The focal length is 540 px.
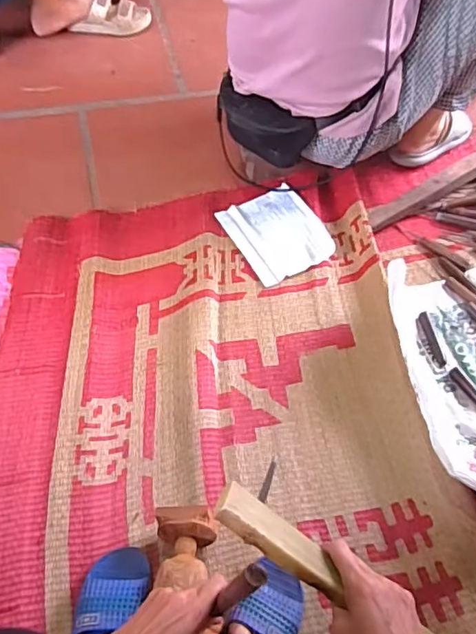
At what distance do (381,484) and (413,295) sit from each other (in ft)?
1.229

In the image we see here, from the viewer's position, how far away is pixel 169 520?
26.49 inches

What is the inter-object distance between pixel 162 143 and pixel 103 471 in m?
0.762

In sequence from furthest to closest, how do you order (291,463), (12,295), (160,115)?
(160,115)
(12,295)
(291,463)

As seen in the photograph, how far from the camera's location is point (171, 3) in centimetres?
163.3

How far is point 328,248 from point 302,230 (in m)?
0.070

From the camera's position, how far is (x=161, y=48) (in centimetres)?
148.9

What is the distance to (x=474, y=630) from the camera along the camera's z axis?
66.9 centimetres

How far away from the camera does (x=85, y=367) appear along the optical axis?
87.0 centimetres

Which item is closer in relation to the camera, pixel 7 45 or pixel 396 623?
pixel 396 623

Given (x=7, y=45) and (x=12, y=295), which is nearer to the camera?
(x=12, y=295)

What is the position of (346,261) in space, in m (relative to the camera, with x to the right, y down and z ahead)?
(0.208, -0.101, 1.064)

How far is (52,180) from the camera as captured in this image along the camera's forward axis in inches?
45.74

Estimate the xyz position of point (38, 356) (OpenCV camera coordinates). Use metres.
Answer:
(-0.325, 0.067, 0.881)

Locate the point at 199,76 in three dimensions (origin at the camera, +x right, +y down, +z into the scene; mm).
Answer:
(-97, -597, 1455)

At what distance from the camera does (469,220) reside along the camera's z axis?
3.678ft

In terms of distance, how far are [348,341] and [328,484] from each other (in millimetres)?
266

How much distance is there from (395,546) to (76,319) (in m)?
0.620

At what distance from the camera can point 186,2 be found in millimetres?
1642

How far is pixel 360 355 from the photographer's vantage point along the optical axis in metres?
0.931

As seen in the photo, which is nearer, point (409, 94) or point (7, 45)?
point (409, 94)

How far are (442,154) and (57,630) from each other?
117.7 cm

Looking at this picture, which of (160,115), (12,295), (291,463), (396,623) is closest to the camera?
(396,623)
